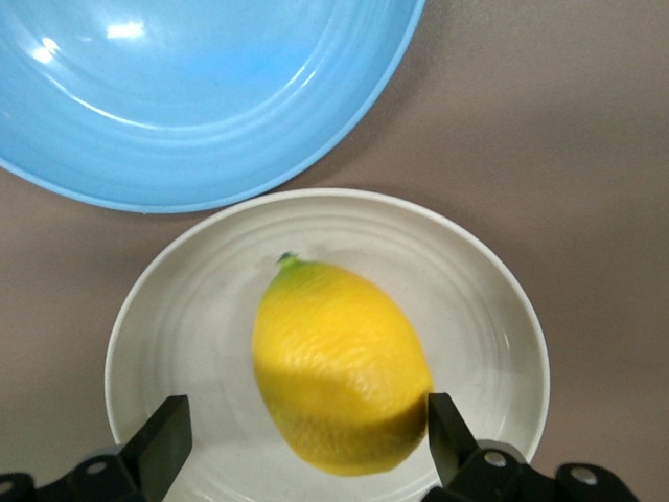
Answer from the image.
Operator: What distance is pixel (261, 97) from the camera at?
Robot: 0.157 meters
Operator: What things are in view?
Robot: Lemon, white plate, blue plate, black gripper fingers
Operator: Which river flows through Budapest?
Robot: The Danube flows through Budapest.
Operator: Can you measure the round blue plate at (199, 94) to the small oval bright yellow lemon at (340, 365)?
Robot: 0.116 meters
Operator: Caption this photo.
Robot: Gripper reaching around a lemon on a plate
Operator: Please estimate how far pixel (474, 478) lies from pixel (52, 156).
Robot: 0.174 meters
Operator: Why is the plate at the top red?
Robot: It's blue, not red.
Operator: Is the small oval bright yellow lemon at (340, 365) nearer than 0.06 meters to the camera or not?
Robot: no
